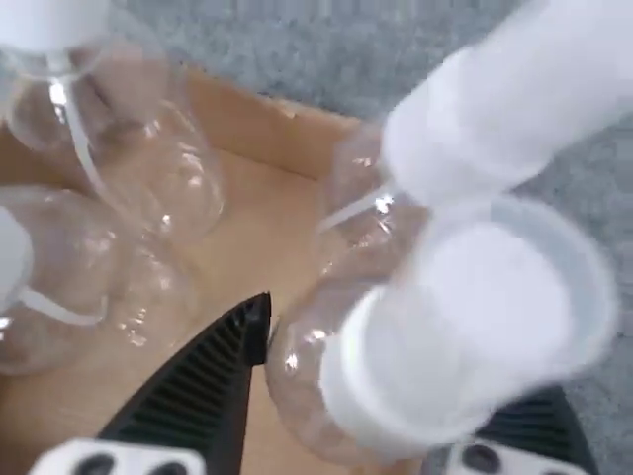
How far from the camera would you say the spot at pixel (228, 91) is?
about 7.1 inches
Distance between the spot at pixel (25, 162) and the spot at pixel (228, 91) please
about 3.7 inches
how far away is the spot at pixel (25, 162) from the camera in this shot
about 7.5 inches
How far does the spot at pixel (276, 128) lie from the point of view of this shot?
about 7.5 inches
